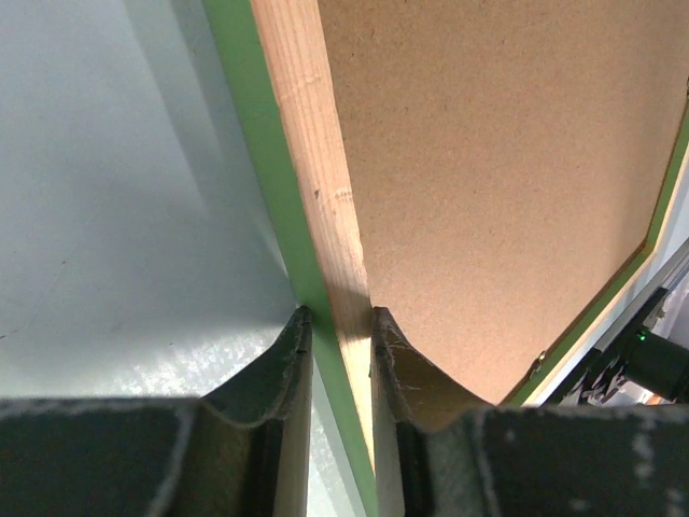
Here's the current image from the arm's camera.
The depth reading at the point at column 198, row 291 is 12.2 centimeters.
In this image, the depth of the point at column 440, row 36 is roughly 13.1 centimeters.
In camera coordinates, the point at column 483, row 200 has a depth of 18.2 centimeters.
